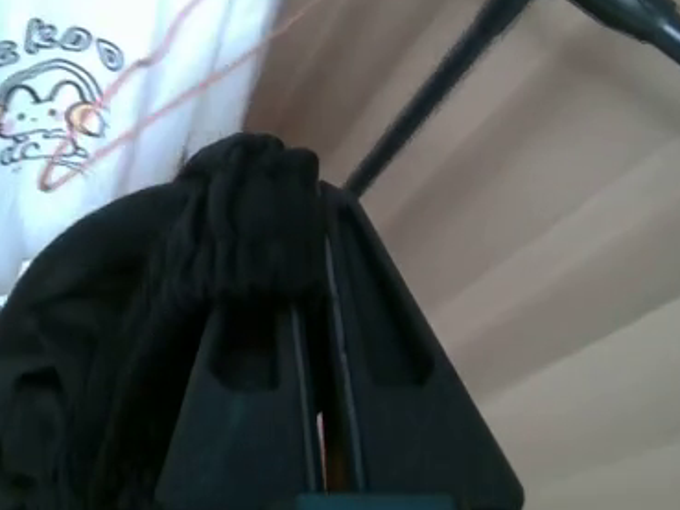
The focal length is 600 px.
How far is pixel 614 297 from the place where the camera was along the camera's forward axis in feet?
2.43

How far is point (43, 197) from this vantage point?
80.4 cm

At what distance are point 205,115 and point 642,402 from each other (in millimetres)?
659

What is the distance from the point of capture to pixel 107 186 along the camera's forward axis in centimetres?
73.6

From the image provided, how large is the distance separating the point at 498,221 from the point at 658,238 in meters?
0.16

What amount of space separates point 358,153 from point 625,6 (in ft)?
1.38

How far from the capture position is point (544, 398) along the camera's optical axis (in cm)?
89.6

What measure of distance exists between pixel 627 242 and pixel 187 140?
0.51m

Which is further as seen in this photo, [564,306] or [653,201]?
[564,306]

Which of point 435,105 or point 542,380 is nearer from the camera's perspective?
point 435,105

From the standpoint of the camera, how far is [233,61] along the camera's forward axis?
0.63 metres

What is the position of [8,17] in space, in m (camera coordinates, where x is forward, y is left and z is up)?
(0.508, 0.306, 0.220)

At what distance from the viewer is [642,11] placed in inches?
13.20

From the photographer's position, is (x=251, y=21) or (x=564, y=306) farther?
(x=564, y=306)

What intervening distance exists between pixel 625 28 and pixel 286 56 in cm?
44.7

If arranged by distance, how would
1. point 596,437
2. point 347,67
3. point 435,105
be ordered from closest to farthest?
point 435,105 < point 347,67 < point 596,437

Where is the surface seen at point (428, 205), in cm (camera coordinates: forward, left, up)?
(79.0, -11.0, 6.5)

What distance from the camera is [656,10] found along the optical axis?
0.34 meters

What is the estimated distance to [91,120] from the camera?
0.68m

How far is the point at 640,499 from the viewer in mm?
987

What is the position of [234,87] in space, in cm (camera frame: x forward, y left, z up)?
(65.2, 11.7, 18.7)

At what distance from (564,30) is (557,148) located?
4.80 inches

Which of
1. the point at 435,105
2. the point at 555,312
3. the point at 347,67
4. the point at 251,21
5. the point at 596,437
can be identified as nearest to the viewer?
the point at 435,105
